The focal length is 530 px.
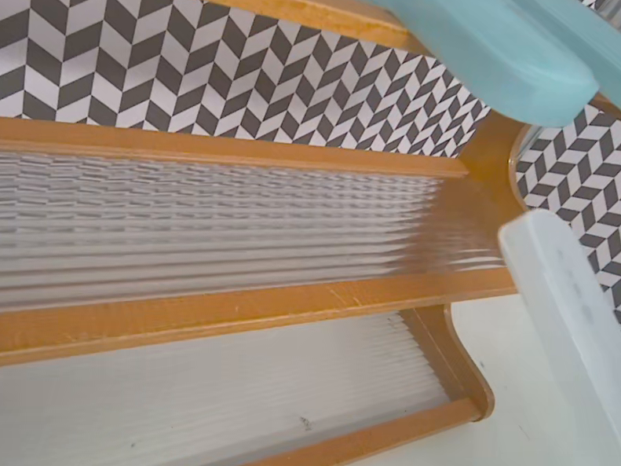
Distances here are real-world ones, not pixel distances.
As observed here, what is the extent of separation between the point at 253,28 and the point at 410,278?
0.809ft

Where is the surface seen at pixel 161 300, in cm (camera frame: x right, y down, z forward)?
(-7.2, 3.1, 24.7)

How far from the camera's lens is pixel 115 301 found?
0.774 feet

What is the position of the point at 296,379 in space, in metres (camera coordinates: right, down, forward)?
(-0.013, 0.118, 0.447)

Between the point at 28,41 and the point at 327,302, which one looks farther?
the point at 28,41

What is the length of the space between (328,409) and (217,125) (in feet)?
0.881

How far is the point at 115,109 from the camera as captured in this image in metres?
0.435

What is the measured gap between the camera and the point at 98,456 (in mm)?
328

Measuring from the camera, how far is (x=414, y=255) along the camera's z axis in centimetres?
38.6

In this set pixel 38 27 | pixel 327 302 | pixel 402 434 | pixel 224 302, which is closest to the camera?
pixel 224 302

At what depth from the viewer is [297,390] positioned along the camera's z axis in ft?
1.443

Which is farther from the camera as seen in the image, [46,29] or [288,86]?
[288,86]

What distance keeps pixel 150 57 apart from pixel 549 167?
2.055 ft

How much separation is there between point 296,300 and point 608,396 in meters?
0.154

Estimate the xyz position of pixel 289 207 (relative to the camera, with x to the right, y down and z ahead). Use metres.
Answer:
(-0.014, -0.015, 0.356)

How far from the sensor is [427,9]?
0.229m

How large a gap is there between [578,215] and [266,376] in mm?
571

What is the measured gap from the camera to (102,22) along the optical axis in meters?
0.383

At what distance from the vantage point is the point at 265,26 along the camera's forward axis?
46.6cm

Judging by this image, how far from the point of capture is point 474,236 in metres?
0.446

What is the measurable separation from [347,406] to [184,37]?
0.319 metres

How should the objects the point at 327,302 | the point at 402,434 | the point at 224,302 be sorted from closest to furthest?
the point at 224,302, the point at 327,302, the point at 402,434

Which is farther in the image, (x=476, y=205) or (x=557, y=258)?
(x=476, y=205)
